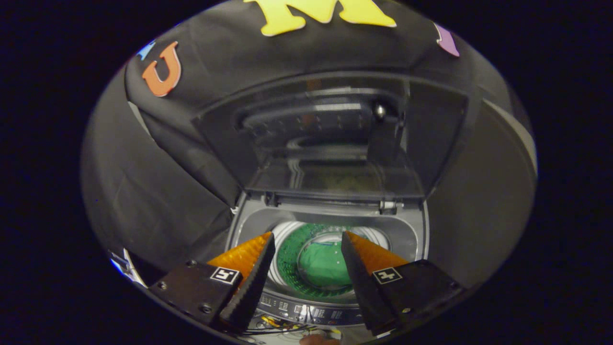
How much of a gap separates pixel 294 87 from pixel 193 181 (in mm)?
917

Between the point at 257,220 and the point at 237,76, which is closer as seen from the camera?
the point at 257,220

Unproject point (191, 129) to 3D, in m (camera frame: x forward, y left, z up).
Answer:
(0.538, 0.574, 0.251)

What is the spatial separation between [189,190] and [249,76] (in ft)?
2.61

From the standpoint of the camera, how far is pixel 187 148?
2.158 feet

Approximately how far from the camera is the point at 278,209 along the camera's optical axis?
0.949 ft

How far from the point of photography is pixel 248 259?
9.1cm

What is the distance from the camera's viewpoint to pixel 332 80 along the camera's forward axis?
0.383ft

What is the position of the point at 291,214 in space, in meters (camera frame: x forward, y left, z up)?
(0.291, 0.037, -0.089)

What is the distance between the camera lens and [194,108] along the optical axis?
0.44 meters

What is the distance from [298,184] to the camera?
255mm

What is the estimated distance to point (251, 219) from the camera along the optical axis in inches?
11.28

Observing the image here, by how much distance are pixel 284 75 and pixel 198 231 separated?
3.778 feet

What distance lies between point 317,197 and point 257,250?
0.18 meters

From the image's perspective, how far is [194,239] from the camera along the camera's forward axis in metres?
0.77

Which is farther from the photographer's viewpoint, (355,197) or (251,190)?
(251,190)

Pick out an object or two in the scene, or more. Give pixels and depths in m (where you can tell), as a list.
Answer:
- square black-and-white marker (225,275): 0.059 m
- washer (412,235): 0.216 m
- drum (287,259)

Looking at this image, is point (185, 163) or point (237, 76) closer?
point (237, 76)
